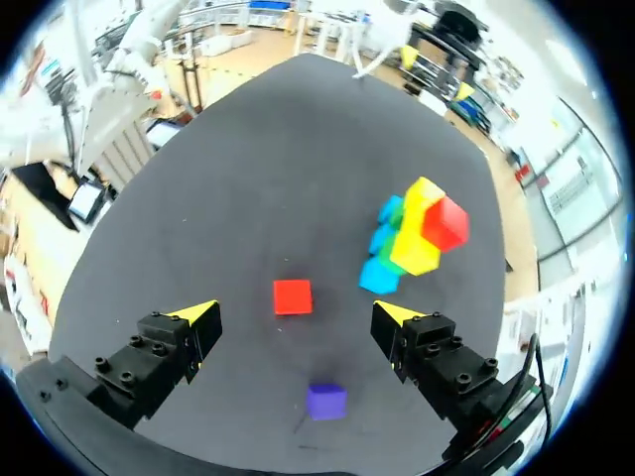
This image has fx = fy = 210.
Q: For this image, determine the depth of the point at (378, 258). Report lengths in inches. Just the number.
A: 7.9
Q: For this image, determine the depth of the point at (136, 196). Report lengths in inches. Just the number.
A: 8.2
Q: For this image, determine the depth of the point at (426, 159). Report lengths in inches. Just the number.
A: 13.5
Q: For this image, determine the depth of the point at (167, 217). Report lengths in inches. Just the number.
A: 8.2
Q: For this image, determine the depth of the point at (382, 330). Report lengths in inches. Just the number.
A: 3.4
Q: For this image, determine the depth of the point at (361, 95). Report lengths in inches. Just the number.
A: 15.6
